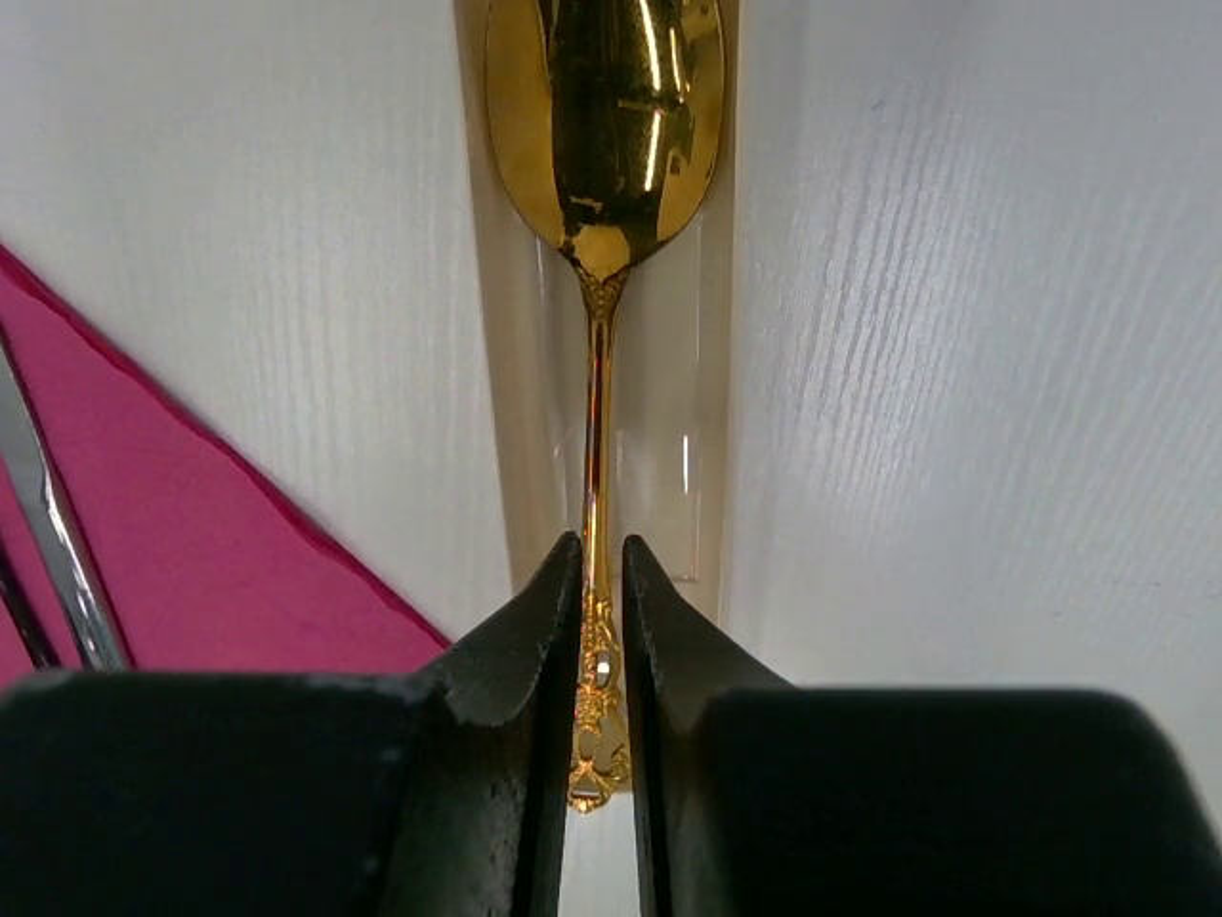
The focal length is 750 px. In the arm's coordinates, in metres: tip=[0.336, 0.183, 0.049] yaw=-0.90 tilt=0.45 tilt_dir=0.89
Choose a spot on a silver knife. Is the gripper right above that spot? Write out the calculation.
Silver knife: pixel (23, 449)
Spot straight below the gripper: (610, 503)
Gap right in the picture ≈ -0.154 m
Gap up in the picture ≈ 0.000 m
Picture right, in the arm's axes = (cos(yaw), sin(yaw)) = (cos(-0.90), sin(-0.90)) = (0.622, -0.783)
Picture up, in the arm's axes = (-sin(yaw), cos(yaw)) = (0.783, 0.622)
Move = gap right * picture right + gap up * picture up = -0.154 * (0.622, -0.783) + 0.000 * (0.783, 0.622) = (-0.096, 0.121) m
Goal = tip + move = (0.336, 0.183) + (-0.096, 0.121) = (0.240, 0.304) m
Length of the move = sqrt((-0.096)^2 + 0.121^2) = 0.154 m
Lined up (within 0.02 m)? 0.154 >= 0.02, so no
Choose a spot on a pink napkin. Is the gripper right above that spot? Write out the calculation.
Pink napkin: pixel (222, 577)
Spot straight below the gripper: (610, 503)
Gap right in the picture ≈ -0.109 m
Gap up in the picture ≈ -0.038 m
Picture right, in the arm's axes = (cos(yaw), sin(yaw)) = (cos(-0.90), sin(-0.90)) = (0.622, -0.783)
Picture up, in the arm's axes = (-sin(yaw), cos(yaw)) = (0.783, 0.622)
Move = gap right * picture right + gap up * picture up = -0.109 * (0.622, -0.783) + (-0.038) * (0.783, 0.622) = (-0.098, 0.062) m
Goal = tip + move = (0.336, 0.183) + (-0.098, 0.062) = (0.238, 0.245) m
Length of the move = sqrt((-0.098)^2 + 0.062^2) = 0.116 m
Lined up (within 0.02 m)? 0.116 >= 0.02, so no
